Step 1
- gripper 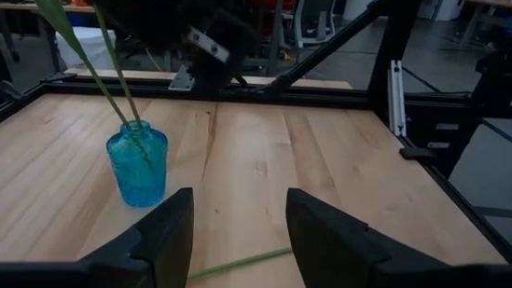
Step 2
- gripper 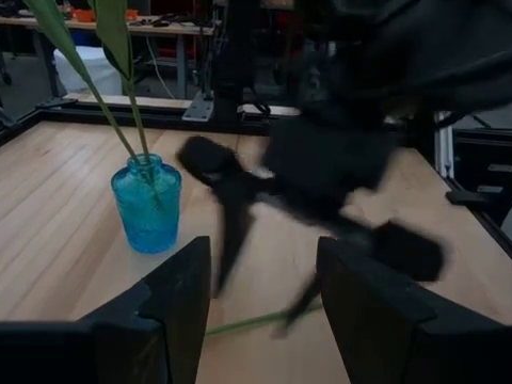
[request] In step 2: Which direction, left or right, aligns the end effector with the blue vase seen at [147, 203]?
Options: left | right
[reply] left
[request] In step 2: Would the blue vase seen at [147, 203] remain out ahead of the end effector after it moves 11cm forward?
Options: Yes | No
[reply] Yes
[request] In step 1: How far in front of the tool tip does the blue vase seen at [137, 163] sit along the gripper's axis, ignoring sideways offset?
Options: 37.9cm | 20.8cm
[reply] 20.8cm
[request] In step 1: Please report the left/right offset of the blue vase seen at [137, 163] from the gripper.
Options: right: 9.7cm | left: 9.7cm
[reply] left: 9.7cm
